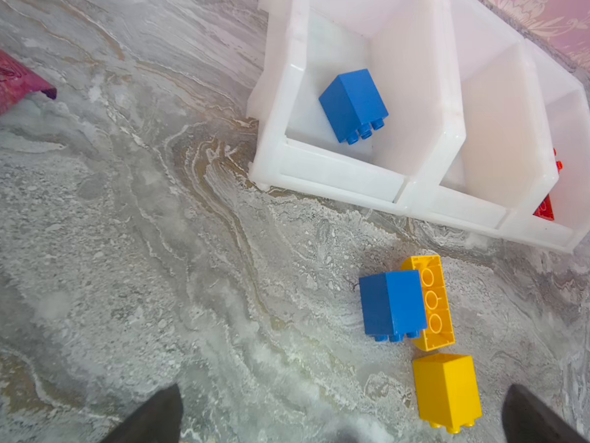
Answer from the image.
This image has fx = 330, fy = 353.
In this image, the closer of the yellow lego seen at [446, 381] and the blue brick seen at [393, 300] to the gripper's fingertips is the blue brick.
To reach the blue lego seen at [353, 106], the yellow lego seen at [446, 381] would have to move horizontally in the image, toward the left.
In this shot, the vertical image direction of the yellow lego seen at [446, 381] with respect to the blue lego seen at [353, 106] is down.
